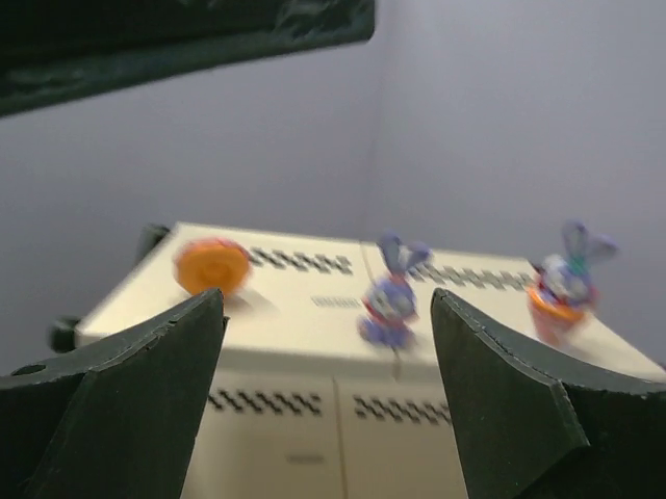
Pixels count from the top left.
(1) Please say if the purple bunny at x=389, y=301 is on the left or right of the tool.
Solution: Right.
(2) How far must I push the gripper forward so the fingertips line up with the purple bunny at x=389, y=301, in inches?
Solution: 3.3 in.
